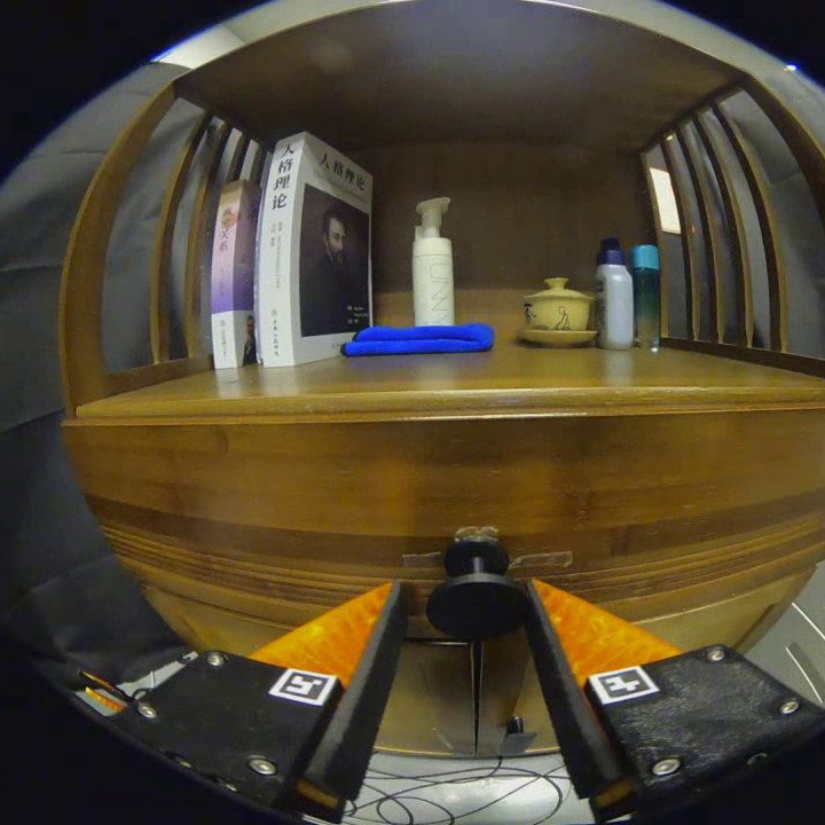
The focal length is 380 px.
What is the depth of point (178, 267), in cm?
24.5
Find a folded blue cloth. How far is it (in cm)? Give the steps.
Pixel: (419, 338)
Edge pixels: (347, 342), (492, 336)
Size in the image = √((492 − 347)² + (342 − 336)²) = 145 px
Real size ≈ 13.5 cm
Depth = focal length × real size ÷ size in the image = 380 × 13.5 ÷ 145 = 35.4 cm
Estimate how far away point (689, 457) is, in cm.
14.5
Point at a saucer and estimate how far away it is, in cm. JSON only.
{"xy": [557, 338], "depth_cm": 35.8}
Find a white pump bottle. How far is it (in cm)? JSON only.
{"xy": [431, 270], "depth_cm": 35.6}
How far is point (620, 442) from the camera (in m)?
0.145
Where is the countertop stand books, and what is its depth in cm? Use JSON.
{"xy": [297, 258], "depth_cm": 26.3}
